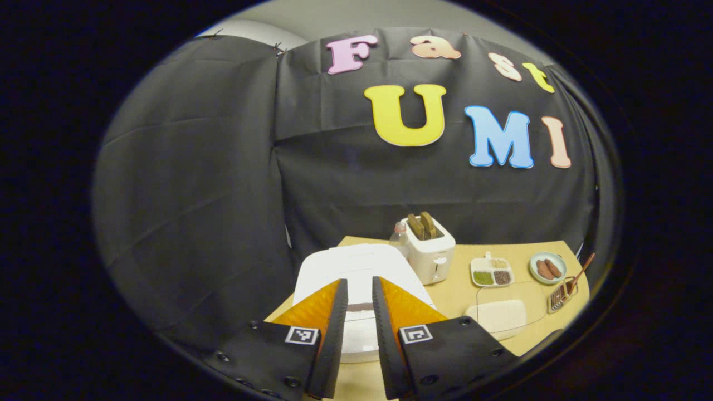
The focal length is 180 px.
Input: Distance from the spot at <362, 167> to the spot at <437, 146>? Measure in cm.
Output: Straight line: 35.9 centimetres.
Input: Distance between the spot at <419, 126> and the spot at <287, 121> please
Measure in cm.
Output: Straight line: 69.4 centimetres.
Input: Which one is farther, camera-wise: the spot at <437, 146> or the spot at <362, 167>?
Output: The spot at <362, 167> is more distant.
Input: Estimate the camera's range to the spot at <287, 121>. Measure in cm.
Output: 83.3 centimetres, roughly.
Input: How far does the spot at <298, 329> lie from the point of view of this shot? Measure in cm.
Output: I'd estimate 6.3 centimetres.
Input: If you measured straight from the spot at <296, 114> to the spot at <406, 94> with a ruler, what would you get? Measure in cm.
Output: About 57.9 centimetres.
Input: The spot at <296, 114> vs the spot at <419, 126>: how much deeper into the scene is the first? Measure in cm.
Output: The gap is 13.4 centimetres.
